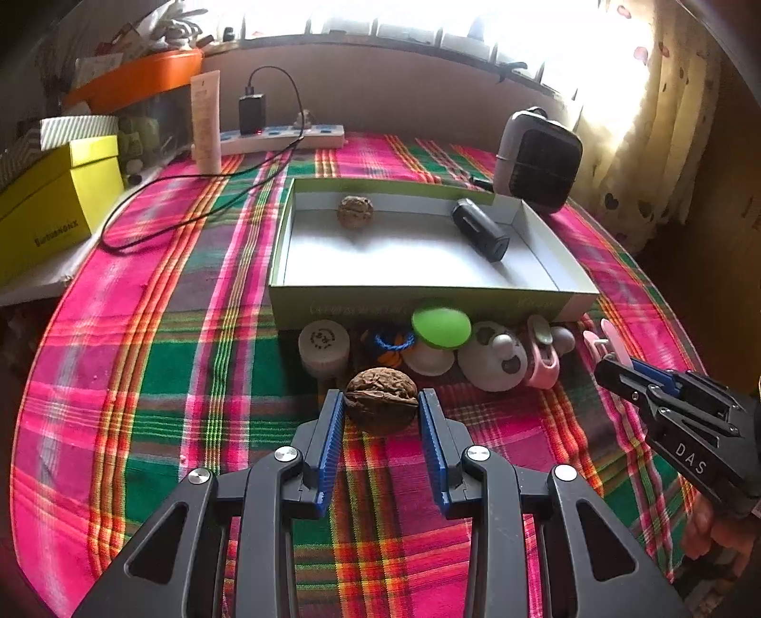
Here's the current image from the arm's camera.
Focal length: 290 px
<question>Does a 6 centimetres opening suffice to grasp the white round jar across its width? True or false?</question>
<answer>true</answer>
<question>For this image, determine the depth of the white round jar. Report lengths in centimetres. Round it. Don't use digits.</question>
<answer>fifteen centimetres</answer>
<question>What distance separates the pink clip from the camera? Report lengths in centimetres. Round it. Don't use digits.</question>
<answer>sixteen centimetres</answer>
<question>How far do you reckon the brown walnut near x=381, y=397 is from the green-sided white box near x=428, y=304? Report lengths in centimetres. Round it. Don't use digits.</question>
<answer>seven centimetres</answer>
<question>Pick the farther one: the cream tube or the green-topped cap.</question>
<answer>the cream tube</answer>
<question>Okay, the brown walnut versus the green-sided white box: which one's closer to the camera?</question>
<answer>the brown walnut</answer>
